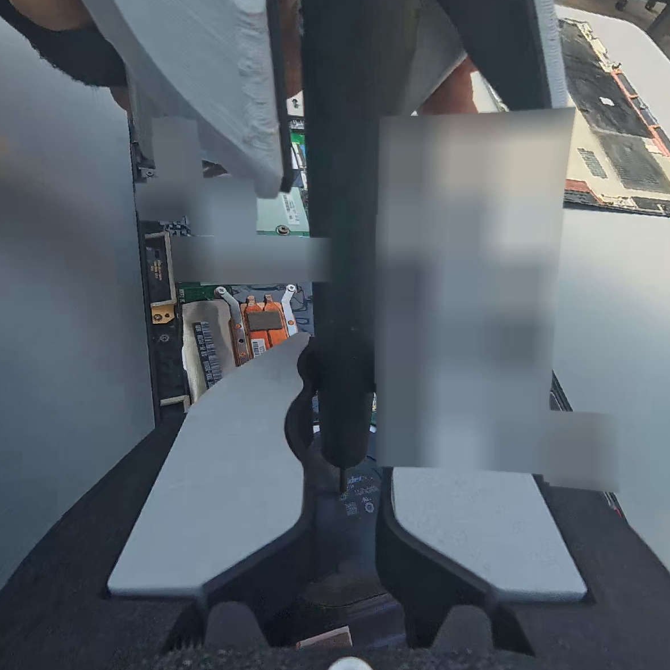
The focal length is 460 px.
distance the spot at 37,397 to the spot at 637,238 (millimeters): 424
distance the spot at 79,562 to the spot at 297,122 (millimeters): 298
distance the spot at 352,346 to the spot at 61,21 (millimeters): 89
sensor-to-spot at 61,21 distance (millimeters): 100
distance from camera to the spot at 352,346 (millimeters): 107
